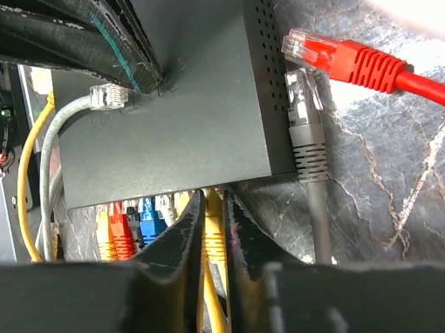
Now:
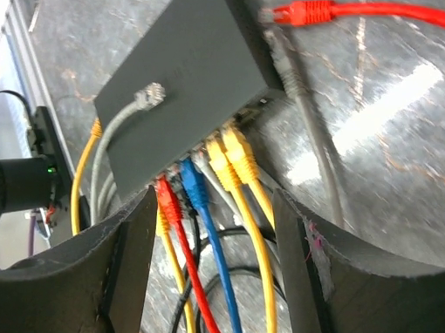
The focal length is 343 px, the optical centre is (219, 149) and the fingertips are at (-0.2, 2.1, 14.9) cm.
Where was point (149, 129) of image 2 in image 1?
[107, 138]
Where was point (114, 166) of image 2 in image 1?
[64, 160]
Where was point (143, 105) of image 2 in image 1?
[98, 106]
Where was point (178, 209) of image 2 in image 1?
[131, 248]
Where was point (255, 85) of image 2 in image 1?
[254, 157]
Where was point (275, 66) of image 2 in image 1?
[290, 133]
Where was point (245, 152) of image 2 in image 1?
[220, 229]
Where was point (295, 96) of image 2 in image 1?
[309, 181]
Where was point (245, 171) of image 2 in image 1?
[215, 249]
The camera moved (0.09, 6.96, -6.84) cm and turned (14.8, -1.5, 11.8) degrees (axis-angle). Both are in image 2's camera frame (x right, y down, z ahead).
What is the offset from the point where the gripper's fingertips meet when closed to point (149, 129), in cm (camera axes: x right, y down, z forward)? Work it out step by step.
In image 1: (107, 138)
Lens distortion: small
Without the rotation = (107, 138) rotated by (-14.8, 1.5, -11.8) degrees = (123, 250)
Disparity in y = 250 - 129 = 121 px
Pixels from centre = 250 - 149 = 101 px
Depth = (focal length * move down - pixels from centre * move ahead) / disparity = (343 * 6.96 - 101 * (-6.84)) / 121 = (2387.28 - (-690.84)) / 121 = 3078.12 / 121 = 25.4 cm
Right of the camera = (x - centre x) * depth / focal length = (149 - 219) * 25.4 / 343 = -5.2 cm
Down from the camera = (y - centre y) * depth / focal length = (129 - 149) * 25.4 / 343 = -1.5 cm
From the fingertips = (right, down, depth) - fingertips = (-5.2, -1.5, 25.4) - (-0.2, 2.1, 14.9) = (-5.0, -3.6, 10.5) cm
Is that point where the fingertips would close? no
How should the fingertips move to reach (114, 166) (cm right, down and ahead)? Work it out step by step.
In image 1: (64, 160)
Lens distortion: small
Without the rotation = (64, 160) rotated by (-14.8, 1.5, -11.8) degrees = (82, 283)
Disparity in y = 283 - 166 = 117 px
Pixels from centre = 283 - 149 = 134 px
Depth = (focal length * move down - pixels from centre * move ahead) / disparity = (343 * 6.96 - 134 * (-6.84)) / 117 = (2387.28 - (-916.56)) / 117 = 3303.84 / 117 = 28.2 cm
Right of the camera = (x - centre x) * depth / focal length = (114 - 219) * 28.2 / 343 = -8.6 cm
Down from the camera = (y - centre y) * depth / focal length = (166 - 149) * 28.2 / 343 = 1.4 cm
From the fingertips = (right, down, depth) - fingertips = (-8.6, 1.4, 28.2) - (-0.2, 2.1, 14.9) = (-8.4, -0.7, 13.3) cm
Is that point where the fingertips would close? no
